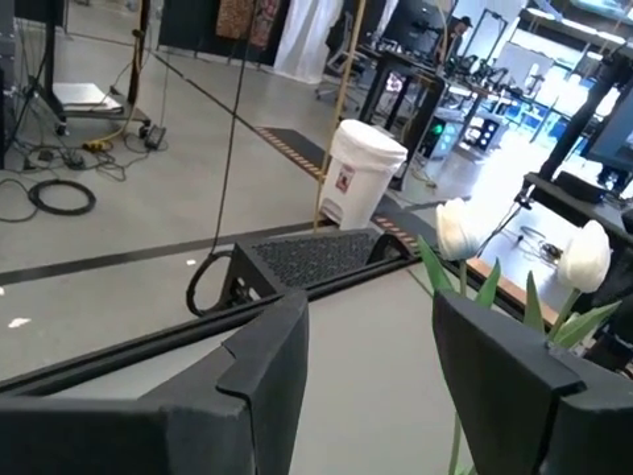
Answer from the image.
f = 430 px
- the spot at <280, 140> observed depth: 3.64 metres
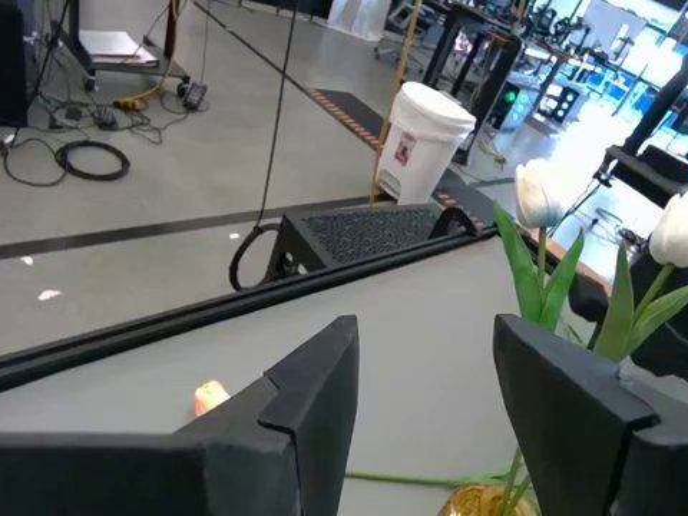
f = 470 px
- the spot at <533, 376> observed depth: 0.08 metres
